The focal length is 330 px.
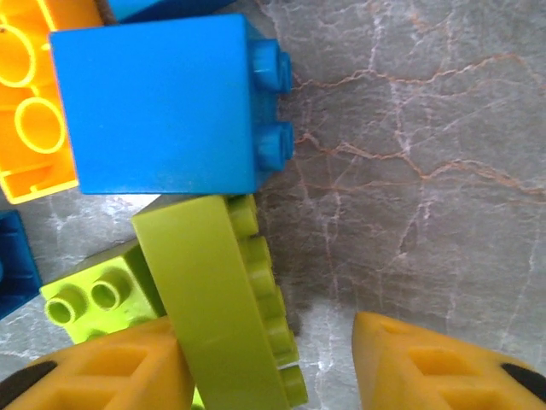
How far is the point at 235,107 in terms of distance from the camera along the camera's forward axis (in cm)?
6.0

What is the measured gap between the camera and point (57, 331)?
0.125 metres

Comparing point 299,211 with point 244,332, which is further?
point 299,211

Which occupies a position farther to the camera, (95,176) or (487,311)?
(487,311)

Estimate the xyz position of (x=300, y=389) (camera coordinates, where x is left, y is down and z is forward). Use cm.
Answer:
(-0.6, 4.6, 8.1)

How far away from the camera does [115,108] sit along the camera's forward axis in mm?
64

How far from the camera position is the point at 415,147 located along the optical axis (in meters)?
0.087

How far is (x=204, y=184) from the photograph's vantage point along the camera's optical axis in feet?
0.212

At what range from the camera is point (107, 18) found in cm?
8.9

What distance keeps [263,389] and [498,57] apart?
9.6 cm

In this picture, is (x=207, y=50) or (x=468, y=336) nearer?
(x=207, y=50)

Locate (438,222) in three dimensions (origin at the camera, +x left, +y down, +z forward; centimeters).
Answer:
(-4.4, 0.6, 9.1)

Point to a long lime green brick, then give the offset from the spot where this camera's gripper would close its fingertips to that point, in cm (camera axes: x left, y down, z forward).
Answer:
(218,299), offset (1.3, -1.5, -2.3)

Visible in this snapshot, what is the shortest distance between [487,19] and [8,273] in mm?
161

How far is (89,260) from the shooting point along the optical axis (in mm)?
104

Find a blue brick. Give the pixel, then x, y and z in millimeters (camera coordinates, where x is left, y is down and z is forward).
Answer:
(153, 102), at (23, -19, 63)

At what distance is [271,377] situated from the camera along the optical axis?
7.6 centimetres

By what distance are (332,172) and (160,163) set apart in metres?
0.046
